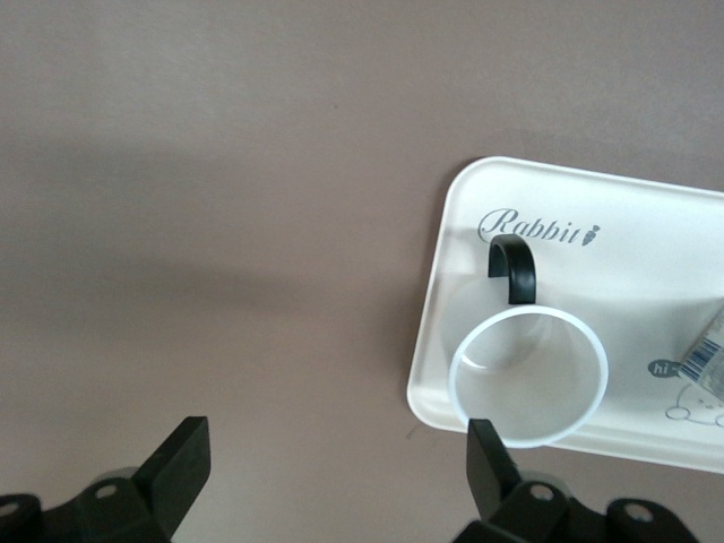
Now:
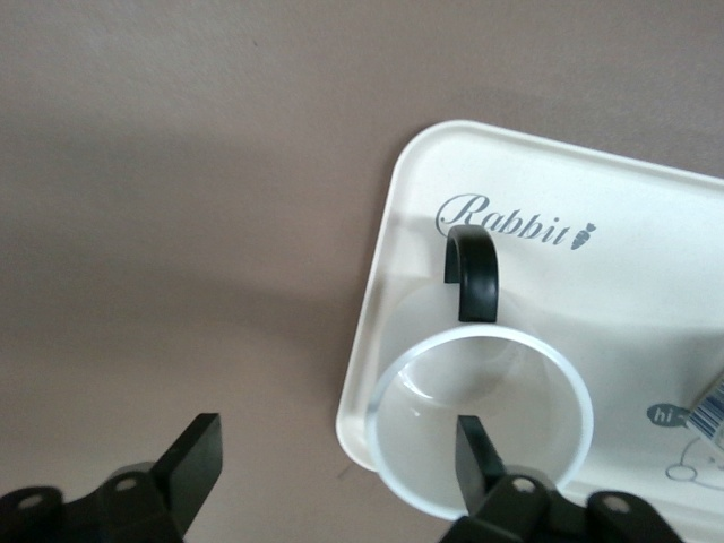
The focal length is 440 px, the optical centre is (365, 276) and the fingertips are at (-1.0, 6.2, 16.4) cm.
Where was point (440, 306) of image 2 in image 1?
[488, 294]
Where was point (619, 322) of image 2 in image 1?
[622, 298]
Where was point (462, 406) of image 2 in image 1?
[503, 372]
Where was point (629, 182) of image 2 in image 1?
[623, 193]
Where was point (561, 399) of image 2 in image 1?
[582, 359]
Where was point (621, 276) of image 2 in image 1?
[621, 263]
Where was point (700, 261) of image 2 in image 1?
[681, 248]
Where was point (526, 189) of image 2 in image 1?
[546, 203]
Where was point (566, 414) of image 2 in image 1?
[586, 370]
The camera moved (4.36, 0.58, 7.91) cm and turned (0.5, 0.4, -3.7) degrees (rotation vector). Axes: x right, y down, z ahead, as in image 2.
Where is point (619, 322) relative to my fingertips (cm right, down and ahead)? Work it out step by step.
In image 1: (622, 298)
Lens distortion: small
Corrected for the turn = (622, 298) rotated by (-0.5, -0.4, 3.7) degrees = (616, 318)
Shift in y = 318 − 322 = -4 px, too small to triangulate
Estimated depth ≈ 25.5 cm
Right of the camera ≈ 14.9 cm
Down from the camera ≈ 2.7 cm
Offset = (right, down, depth) − fingertips = (14.9, 2.7, 25.5) − (-1.0, 6.2, 16.4) = (15.9, -3.5, 9.1) cm
Is that point where the fingertips would close? no
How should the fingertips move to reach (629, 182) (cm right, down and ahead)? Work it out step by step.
In image 1: (623, 193)
Lens distortion: small
Corrected for the turn = (623, 193) rotated by (-0.5, -0.4, 3.7) degrees = (623, 214)
Shift in y = 214 − 182 = 32 px
Pixels from centre = 214 − 276 = -62 px
Depth = (focal length × move down − pixels from centre × move ahead) / shift = (440 × 0.58 − (-62) × 7.91) / 32 = (255.2 − (-490.42)) / 32 = 745.62 / 32 = 23.3 cm
Right of the camera = (x − centre x) × depth / focal length = (629 − 365) × 23.3 / 440 = 14.0 cm
Down from the camera = (y − centre y) × depth / focal length = (182 − 276) × 23.3 / 440 = -5.0 cm
Offset = (right, down, depth) − fingertips = (14.0, -5.0, 23.3) − (-1.0, 6.2, 16.4) = (15.0, -11.2, 6.9) cm
Is that point where the fingertips would close? no
